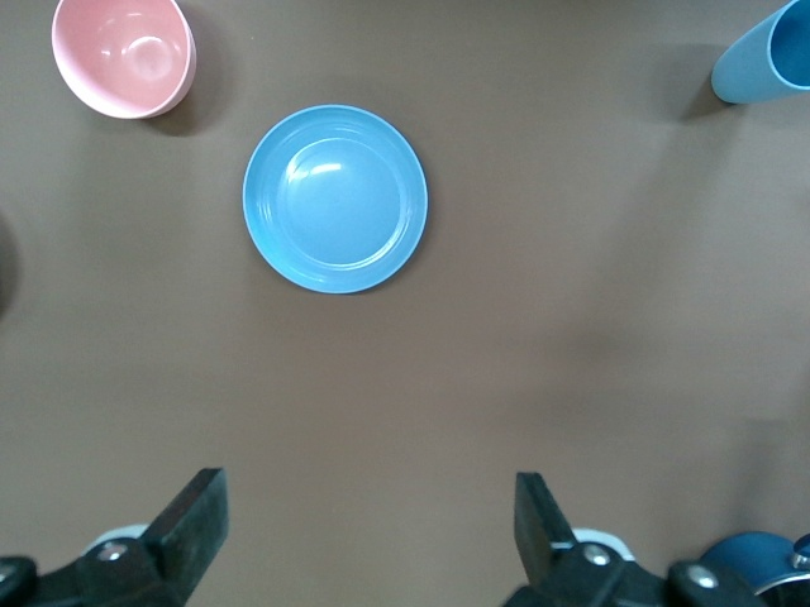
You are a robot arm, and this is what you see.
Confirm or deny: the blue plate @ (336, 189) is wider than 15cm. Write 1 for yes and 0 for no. 1
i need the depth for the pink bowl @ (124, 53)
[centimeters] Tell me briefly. About 51.6cm from the camera.
